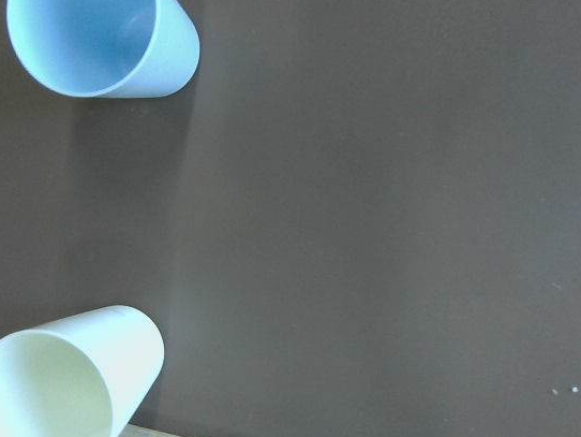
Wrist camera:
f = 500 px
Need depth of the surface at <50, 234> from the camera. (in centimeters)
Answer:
It's roughly 32.9 cm from the lens.
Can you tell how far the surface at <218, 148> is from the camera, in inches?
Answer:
About 12.0 in from the camera.
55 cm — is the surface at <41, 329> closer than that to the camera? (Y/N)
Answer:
Y
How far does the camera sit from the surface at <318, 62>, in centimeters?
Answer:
Estimated at 29.1 cm.
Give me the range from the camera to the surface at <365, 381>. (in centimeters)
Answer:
Maybe 30.4 cm.
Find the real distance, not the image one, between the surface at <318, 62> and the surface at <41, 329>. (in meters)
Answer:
0.208 m or so.
